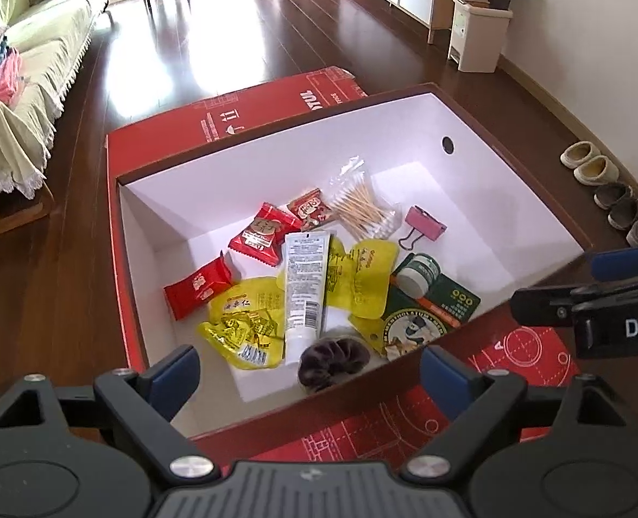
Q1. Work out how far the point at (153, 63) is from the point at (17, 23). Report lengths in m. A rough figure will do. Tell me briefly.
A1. Best guess: 1.2 metres.

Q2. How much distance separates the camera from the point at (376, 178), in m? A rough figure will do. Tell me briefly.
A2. 0.5 metres, roughly.

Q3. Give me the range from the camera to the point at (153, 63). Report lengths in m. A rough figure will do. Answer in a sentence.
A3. The depth is 2.0 metres.

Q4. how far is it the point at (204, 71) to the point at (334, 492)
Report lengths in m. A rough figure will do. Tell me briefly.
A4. Best guess: 2.2 metres.

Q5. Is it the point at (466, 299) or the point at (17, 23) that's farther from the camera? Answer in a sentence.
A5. The point at (17, 23) sits farther back.

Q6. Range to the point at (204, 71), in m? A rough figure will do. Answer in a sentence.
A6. It's 1.9 metres away.

